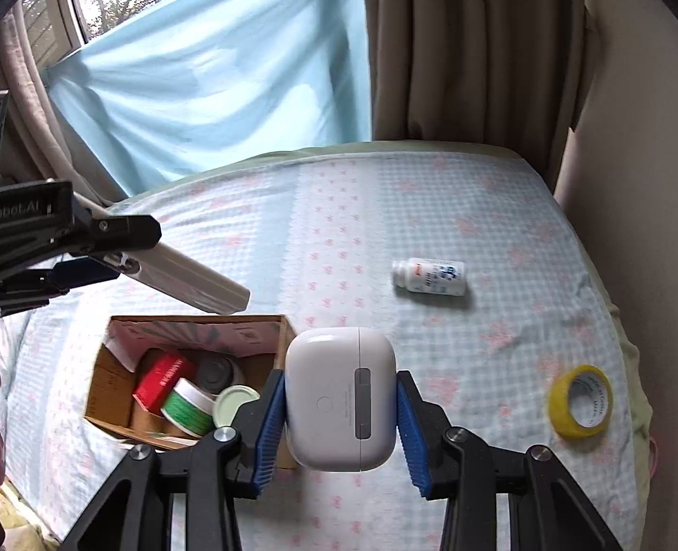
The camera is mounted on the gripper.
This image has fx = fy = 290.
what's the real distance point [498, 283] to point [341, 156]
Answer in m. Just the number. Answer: 0.461
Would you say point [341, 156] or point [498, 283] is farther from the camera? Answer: point [341, 156]
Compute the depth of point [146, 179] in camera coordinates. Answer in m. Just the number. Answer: 0.987
